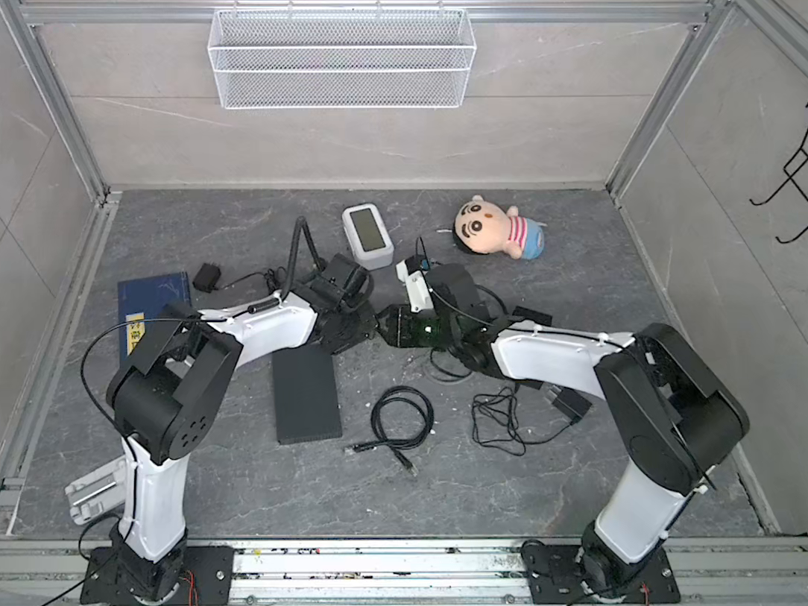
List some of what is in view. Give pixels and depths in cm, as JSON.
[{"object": "thin black power adapter cable", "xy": [495, 416], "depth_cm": 89.7}, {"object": "cartoon boy plush doll", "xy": [480, 226], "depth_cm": 105.3}, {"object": "coiled thick black cable", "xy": [395, 391], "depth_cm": 92.1}, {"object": "aluminium mounting rail", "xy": [307, 577], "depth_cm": 76.0}]
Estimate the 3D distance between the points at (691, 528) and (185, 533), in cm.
71.7
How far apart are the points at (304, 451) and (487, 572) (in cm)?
30.9
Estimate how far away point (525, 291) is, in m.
1.065
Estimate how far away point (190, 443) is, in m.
0.533
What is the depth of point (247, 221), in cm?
117.5
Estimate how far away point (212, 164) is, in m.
1.228
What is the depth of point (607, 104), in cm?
111.2
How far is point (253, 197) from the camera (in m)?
1.226
